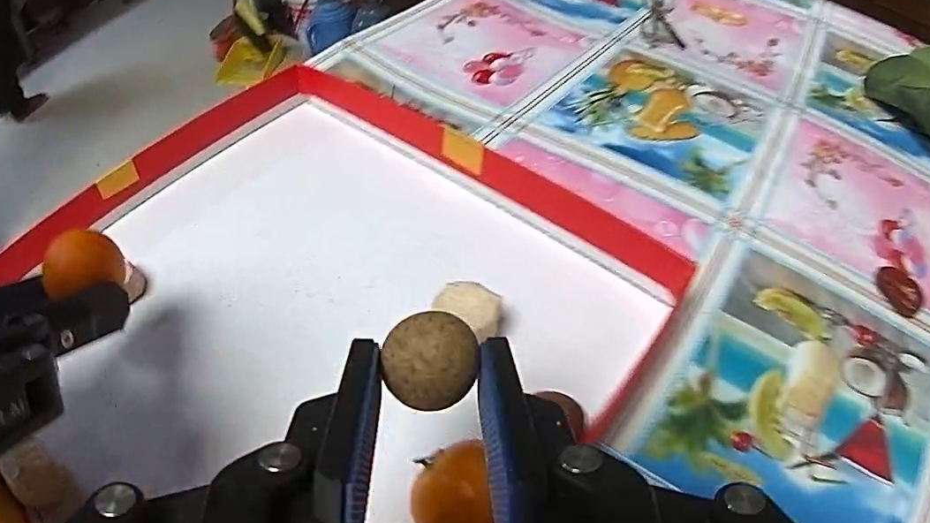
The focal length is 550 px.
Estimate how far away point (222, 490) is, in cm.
6.4
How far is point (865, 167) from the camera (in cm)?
24.9
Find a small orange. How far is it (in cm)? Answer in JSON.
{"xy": [79, 261], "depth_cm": 16.6}
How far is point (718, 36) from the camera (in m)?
0.37
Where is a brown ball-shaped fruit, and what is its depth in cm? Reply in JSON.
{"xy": [428, 352], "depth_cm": 10.3}
